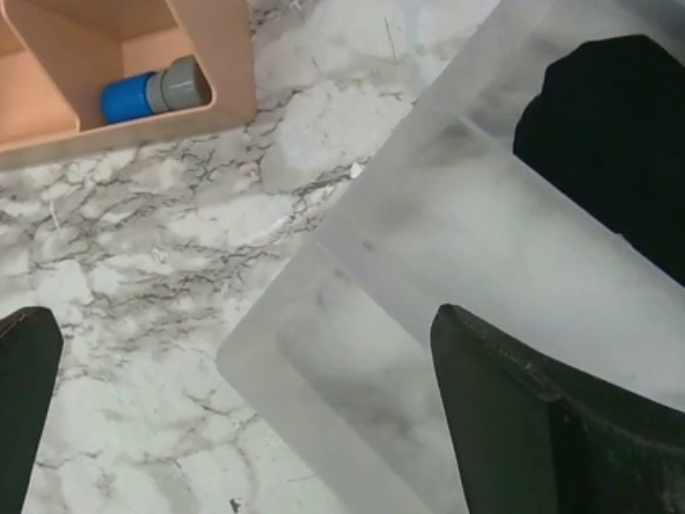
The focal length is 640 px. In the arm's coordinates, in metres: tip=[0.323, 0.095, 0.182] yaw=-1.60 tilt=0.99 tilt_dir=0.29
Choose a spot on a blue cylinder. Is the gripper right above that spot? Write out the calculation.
Blue cylinder: pixel (124, 98)
Going straight down, the gripper lands at: (416, 293)
Offset right in the image ≈ -0.140 m
Offset up in the image ≈ 0.102 m
Image right, in the arm's axes = (cos(yaw), sin(yaw)) = (cos(-1.60), sin(-1.60)) = (-0.029, -1.000)
Image up, in the arm's axes = (-sin(yaw), cos(yaw)) = (1.000, -0.029)
Move = offset right * image right + offset up * image up = -0.140 * (-0.029, -1.000) + 0.102 * (1.000, -0.029) = (0.106, 0.137) m
New position = tip + move = (0.323, 0.095) + (0.106, 0.137) = (0.429, 0.232) m
Length of the move = sqrt(0.106^2 + 0.137^2) = 0.173 m
Lined up (within 0.02 m)? 0.173 >= 0.02, so no
